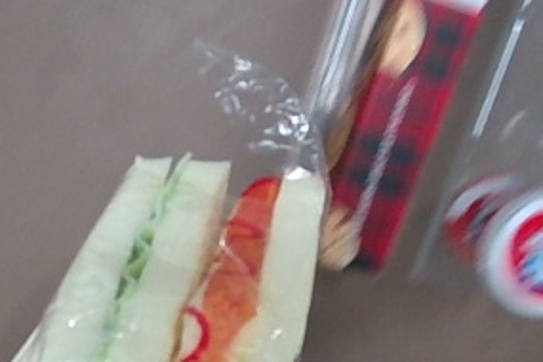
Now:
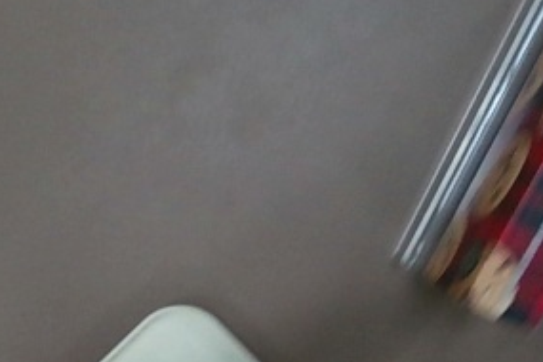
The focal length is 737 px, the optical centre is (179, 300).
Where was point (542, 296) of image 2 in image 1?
[381, 243]
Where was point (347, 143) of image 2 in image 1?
[210, 117]
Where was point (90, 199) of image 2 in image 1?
out of view
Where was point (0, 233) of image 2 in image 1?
out of view
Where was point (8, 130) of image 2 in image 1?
out of view
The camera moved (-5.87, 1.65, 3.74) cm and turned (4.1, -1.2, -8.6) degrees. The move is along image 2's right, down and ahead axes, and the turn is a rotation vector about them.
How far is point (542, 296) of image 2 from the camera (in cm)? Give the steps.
In image 1: (381, 243)
Lens distortion: small
Corrected for the turn = (381, 243) rotated by (-4.1, 1.2, 8.6) degrees = (400, 328)
Shift in x = 400 - 542 = -142 px
Pixels from centre = 400 - 179 = 221 px
Depth = (focal length · move right - pixels from centre · move ahead) / shift = (737 · (-5.87) - 221 · 3.74) / (-142) = (-4326.19 - 826.54) / (-142) = -5152.73 / (-142) = 36.3 cm
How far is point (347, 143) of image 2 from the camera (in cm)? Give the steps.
In image 1: (210, 117)
Lens distortion: small
Corrected for the turn = (210, 117) rotated by (-4.1, 1.2, 8.6) degrees = (248, 179)
Shift in x = 248 - 347 = -99 px
Pixels from centre = 248 - 179 = 69 px
Depth = (focal length · move right - pixels from centre · move ahead) / shift = (737 · (-5.87) - 69 · 3.74) / (-99) = (-4326.19 - 258.06) / (-99) = -4584.25 / (-99) = 46.3 cm
